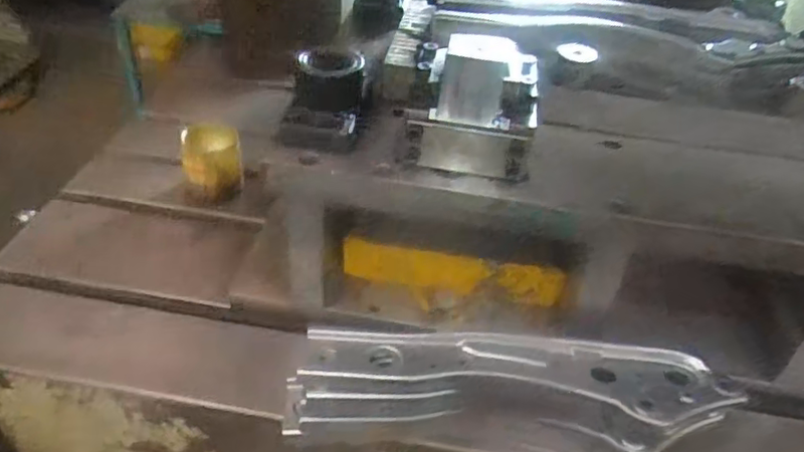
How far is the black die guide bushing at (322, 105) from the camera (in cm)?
67.1
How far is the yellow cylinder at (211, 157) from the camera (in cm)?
93.8
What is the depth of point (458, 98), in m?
0.608
